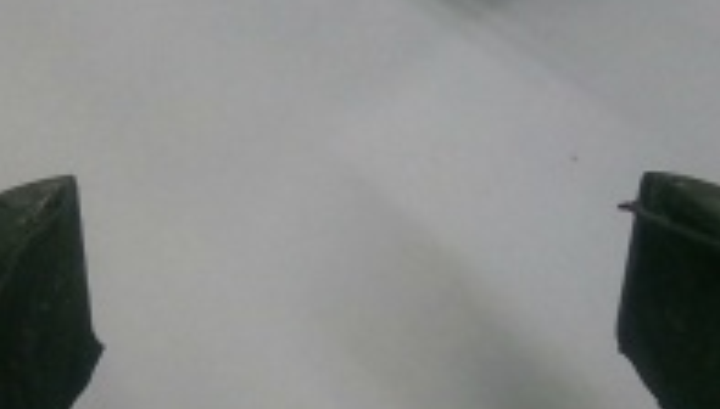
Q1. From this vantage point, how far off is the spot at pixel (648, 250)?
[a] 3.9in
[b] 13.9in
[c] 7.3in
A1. a

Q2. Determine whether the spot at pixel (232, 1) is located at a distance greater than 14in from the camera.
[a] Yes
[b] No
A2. b

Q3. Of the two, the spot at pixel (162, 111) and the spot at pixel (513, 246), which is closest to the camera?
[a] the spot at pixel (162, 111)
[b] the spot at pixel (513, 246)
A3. b

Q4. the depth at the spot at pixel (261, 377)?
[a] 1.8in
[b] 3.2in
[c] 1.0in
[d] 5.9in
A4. d

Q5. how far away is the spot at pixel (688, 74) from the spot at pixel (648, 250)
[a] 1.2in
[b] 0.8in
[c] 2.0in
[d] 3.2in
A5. d

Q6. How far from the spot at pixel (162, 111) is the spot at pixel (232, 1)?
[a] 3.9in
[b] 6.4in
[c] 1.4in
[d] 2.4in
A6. c

